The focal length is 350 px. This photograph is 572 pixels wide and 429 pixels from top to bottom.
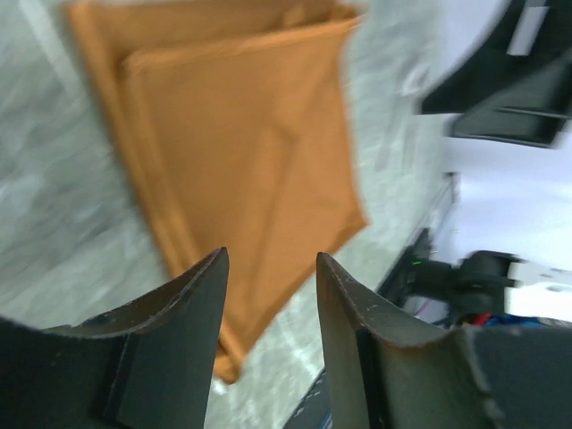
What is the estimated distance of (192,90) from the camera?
0.729 feet

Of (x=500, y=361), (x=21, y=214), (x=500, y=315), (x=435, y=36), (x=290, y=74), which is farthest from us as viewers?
(x=435, y=36)

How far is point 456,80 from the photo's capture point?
29.1cm

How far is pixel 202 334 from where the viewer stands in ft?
0.346

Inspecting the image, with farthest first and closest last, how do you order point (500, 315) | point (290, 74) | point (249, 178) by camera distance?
point (500, 315) > point (290, 74) > point (249, 178)

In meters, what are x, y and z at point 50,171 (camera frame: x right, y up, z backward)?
(-0.114, 0.022, -0.168)

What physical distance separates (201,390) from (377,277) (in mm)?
416

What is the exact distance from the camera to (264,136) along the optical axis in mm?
279

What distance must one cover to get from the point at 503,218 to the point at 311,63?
0.618 m

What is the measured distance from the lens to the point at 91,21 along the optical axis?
0.167m

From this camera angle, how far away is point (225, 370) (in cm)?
24.5

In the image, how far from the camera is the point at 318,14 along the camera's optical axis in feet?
1.016

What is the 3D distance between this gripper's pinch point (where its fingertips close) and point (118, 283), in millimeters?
106

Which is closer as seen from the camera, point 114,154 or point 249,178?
point 114,154

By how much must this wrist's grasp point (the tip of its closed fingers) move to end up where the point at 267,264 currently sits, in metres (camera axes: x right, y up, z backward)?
(-0.009, -0.023, -0.149)

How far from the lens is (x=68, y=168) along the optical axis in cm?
17.4

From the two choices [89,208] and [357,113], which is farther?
[357,113]

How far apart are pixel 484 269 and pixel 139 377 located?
1.720ft

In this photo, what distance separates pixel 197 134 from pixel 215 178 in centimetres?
3.3

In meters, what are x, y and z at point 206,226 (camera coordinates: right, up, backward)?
(-0.054, -0.007, -0.241)

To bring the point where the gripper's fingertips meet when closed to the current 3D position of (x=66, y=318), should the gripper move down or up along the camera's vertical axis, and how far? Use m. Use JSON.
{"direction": "down", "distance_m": 0.036}

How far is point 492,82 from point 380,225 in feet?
0.758

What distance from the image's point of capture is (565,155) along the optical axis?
1.986 ft

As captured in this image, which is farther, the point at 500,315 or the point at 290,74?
the point at 500,315

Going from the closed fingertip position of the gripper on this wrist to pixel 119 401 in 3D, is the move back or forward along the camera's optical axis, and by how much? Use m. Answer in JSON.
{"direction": "back", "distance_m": 0.090}

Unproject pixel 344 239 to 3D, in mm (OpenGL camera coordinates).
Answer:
(66, -26, -386)

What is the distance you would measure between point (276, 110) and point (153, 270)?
15.9 centimetres
